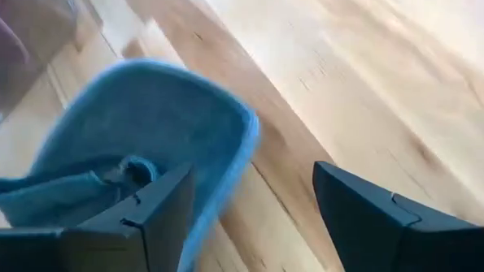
Input: how much sideways and how much vertical for the gripper to target the fabric at (46, 199)
Tell me briefly.
Output: Roughly 5.8 inches to the left and 2.4 inches down.
Input: Still short of the fabric at (46, 199) after the jaws advance 1.7 inches straight ahead?
Output: yes
